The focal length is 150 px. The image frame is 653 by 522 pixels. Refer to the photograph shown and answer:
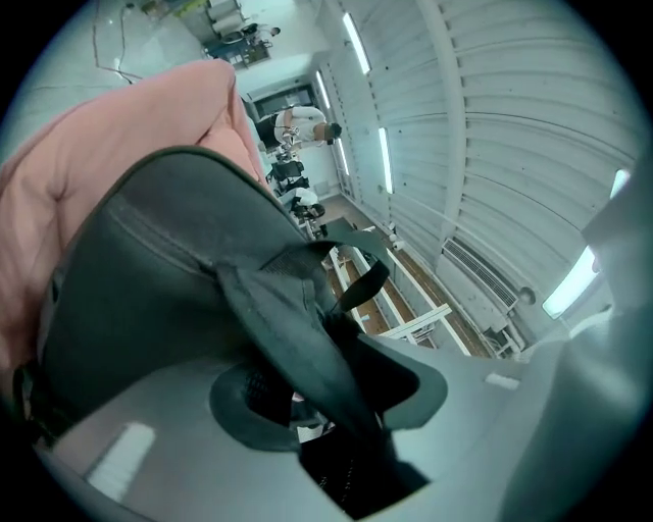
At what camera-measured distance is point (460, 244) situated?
1.945m

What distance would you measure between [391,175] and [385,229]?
1.567 metres

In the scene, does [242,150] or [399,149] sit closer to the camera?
[242,150]

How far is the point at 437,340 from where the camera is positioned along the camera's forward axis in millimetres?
1590

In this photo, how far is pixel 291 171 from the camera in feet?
12.586

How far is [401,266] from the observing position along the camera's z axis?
6.951 ft

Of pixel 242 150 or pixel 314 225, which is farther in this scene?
pixel 314 225

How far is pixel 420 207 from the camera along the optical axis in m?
2.623

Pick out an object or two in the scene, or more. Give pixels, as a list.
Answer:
- thin black strap [295, 335]

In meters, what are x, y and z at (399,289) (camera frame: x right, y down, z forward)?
(1.256, 0.466, 2.452)

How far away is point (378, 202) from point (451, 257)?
301.3cm

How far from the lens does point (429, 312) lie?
149.5 cm

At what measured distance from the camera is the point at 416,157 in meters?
2.143

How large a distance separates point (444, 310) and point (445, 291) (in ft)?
3.000

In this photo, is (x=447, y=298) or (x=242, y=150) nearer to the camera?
(x=242, y=150)

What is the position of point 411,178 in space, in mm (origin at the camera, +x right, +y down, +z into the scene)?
(1666, -1607, 2545)

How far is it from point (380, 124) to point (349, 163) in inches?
83.09

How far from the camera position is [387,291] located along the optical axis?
8.526ft
